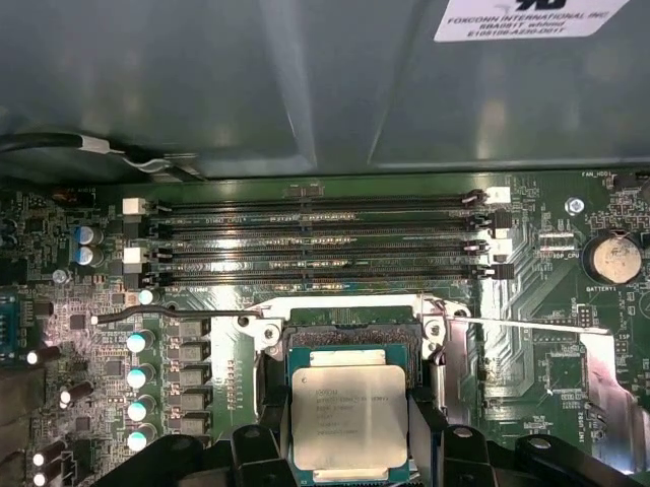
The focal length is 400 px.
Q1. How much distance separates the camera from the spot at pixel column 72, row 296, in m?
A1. 0.179 m

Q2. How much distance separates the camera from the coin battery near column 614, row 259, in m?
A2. 0.168 m

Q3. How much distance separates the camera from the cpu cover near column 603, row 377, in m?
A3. 0.122 m

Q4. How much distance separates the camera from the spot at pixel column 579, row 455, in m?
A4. 0.099 m

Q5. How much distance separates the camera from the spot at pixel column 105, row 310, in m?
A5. 0.179 m

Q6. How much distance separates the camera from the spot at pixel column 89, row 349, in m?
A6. 0.178 m

